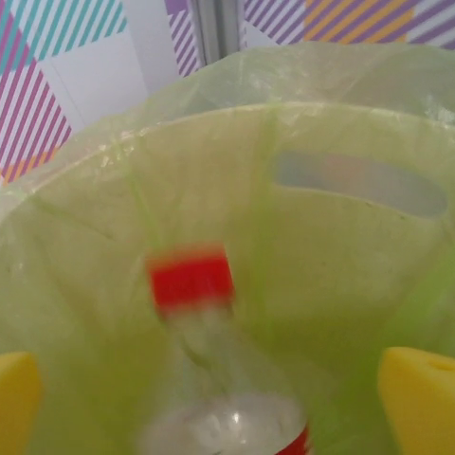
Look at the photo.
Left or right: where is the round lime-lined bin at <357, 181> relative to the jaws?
right
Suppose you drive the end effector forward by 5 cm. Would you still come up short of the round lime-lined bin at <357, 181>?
Yes
